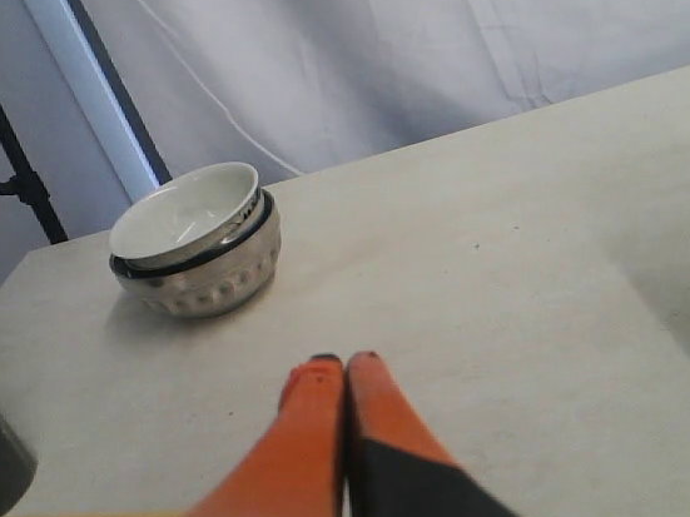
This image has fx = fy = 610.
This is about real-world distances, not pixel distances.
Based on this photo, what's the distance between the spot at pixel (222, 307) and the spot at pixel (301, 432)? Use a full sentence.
Between the spot at pixel (222, 307) and the spot at pixel (301, 432), the distance is 408 mm.
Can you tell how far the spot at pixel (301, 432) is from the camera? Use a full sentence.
The spot at pixel (301, 432) lies at roughly 87 mm from the camera.
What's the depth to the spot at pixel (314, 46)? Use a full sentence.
Looking through the camera, the spot at pixel (314, 46) is about 697 mm away.
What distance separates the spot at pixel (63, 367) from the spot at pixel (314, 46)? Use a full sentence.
Between the spot at pixel (63, 367) and the spot at pixel (314, 46), the distance is 428 mm.
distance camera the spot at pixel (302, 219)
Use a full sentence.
In camera coordinates, the spot at pixel (302, 219) has a depth of 615 mm.
